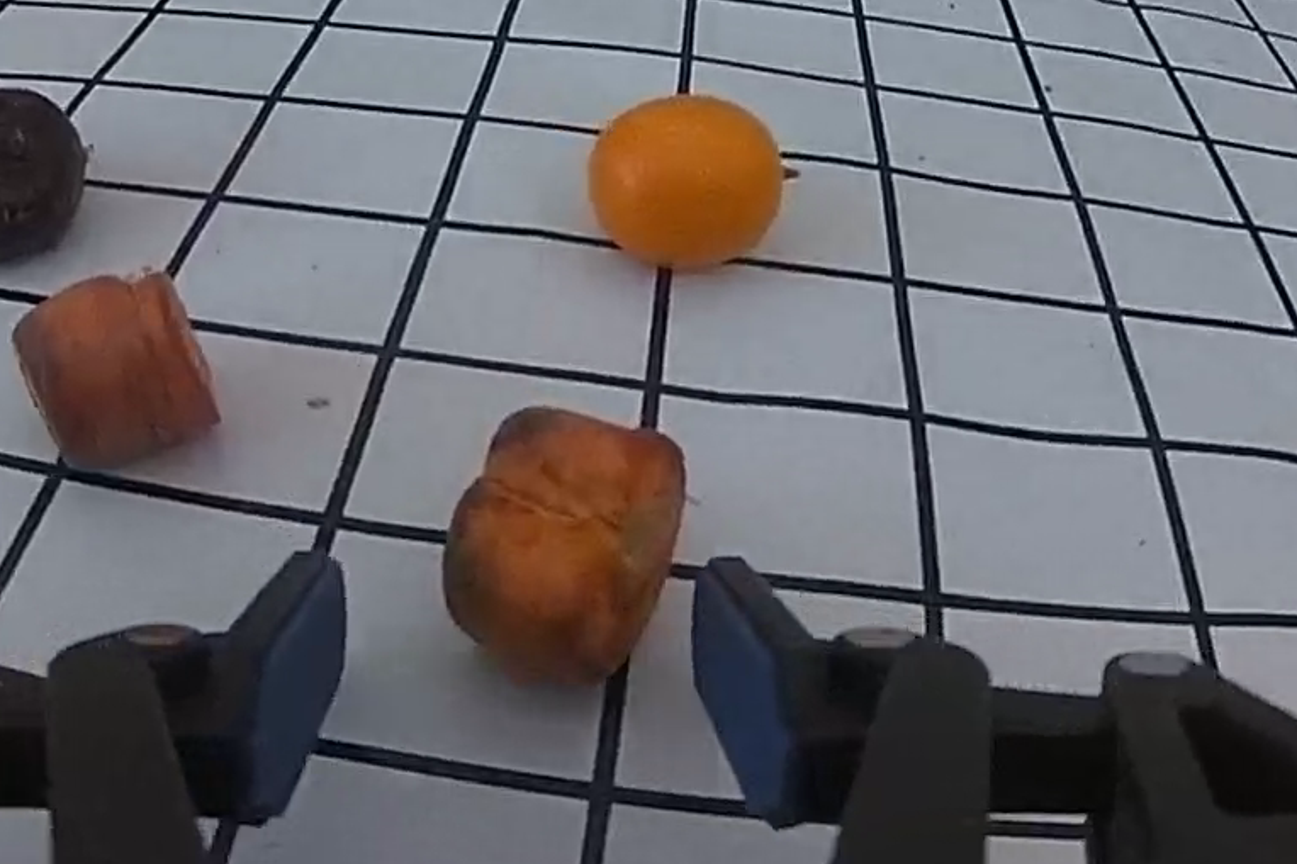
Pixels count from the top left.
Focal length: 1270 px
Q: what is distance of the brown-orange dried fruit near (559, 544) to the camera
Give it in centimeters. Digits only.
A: 15.7
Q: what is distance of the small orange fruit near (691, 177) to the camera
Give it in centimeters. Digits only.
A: 22.8
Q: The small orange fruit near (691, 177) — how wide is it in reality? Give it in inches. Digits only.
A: 1.4
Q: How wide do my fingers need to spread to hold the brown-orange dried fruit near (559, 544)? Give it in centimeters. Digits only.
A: 2.9
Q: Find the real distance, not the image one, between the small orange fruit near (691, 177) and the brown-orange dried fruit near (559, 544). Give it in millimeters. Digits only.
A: 92
